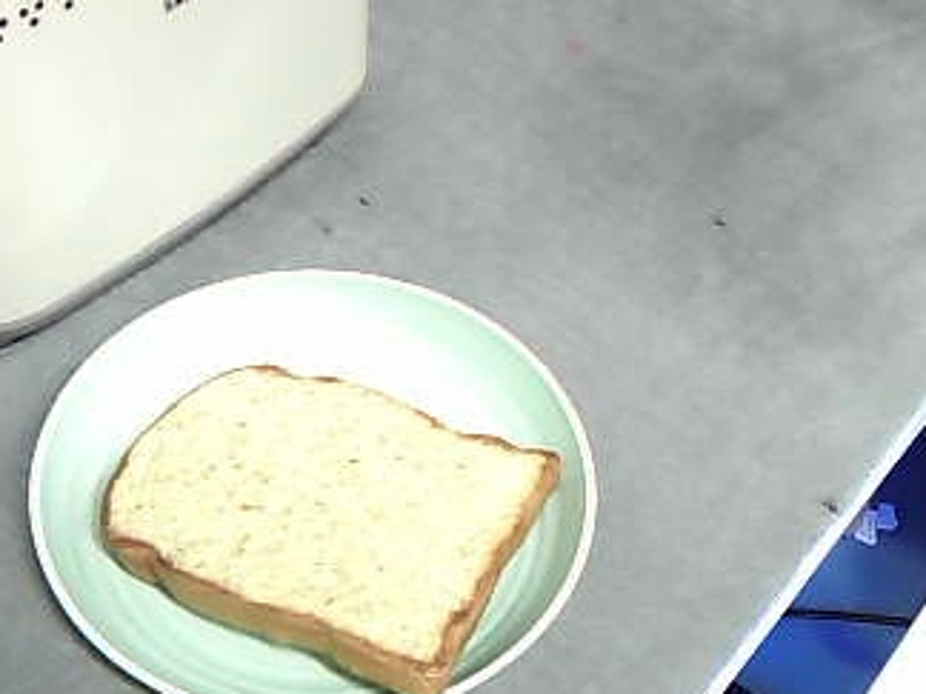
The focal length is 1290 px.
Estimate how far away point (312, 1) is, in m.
0.507
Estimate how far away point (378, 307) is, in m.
0.523
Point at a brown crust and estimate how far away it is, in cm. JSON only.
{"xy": [410, 675], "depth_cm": 42.6}
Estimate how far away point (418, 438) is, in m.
0.489
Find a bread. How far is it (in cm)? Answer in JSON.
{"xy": [310, 512], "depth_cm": 45.9}
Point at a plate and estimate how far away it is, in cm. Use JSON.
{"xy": [410, 341], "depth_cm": 52.3}
